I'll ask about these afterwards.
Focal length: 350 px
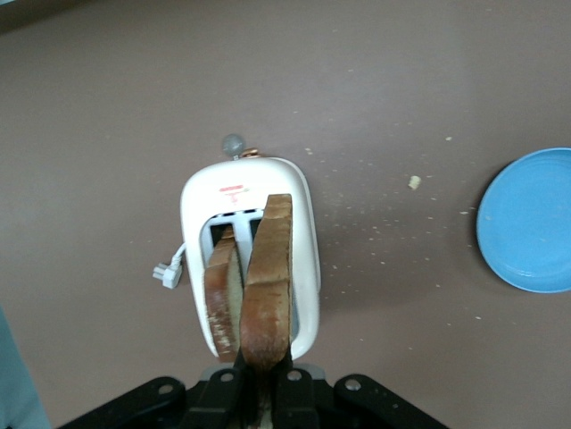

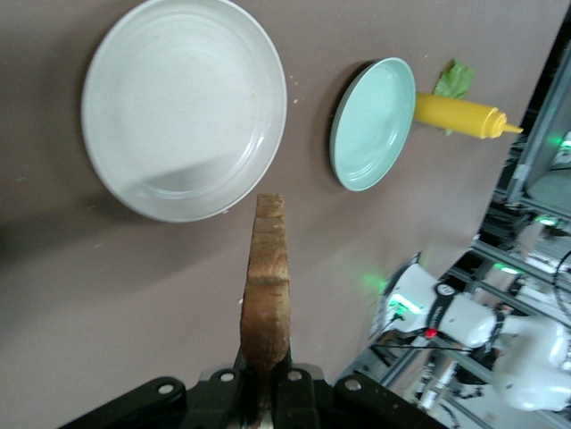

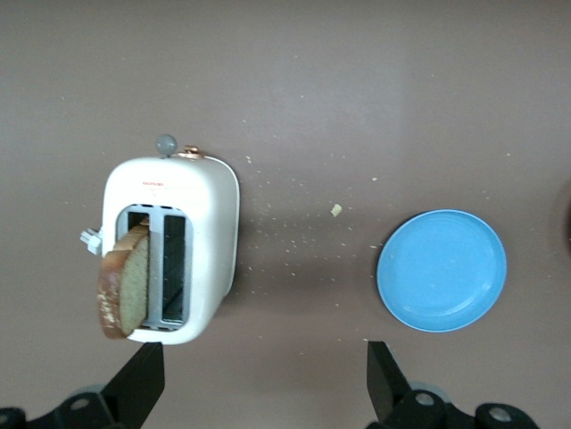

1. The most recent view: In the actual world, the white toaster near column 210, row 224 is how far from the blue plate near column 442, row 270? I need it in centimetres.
About 37 cm apart.
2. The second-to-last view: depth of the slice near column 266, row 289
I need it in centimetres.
Maybe 12 cm.
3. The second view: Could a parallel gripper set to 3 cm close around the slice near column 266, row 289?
Yes
